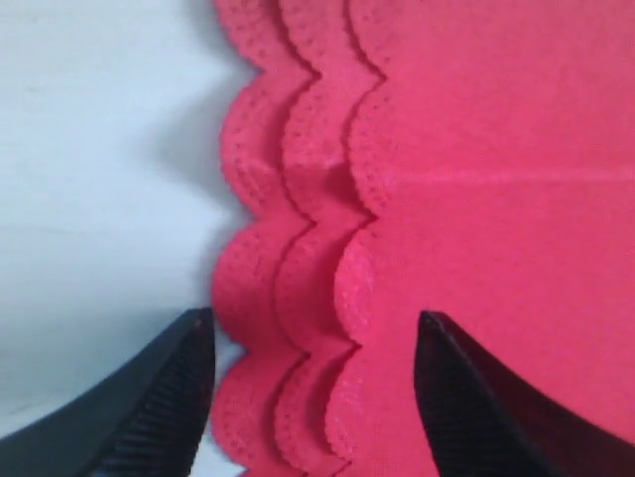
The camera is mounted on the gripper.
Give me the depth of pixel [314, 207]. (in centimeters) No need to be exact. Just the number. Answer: 12
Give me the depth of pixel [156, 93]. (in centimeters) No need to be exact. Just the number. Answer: 11
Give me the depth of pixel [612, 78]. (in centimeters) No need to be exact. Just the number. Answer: 14
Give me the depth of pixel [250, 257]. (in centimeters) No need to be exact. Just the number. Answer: 12
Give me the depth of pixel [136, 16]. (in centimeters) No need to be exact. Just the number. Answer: 10
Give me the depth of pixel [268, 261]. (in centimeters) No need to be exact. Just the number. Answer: 12
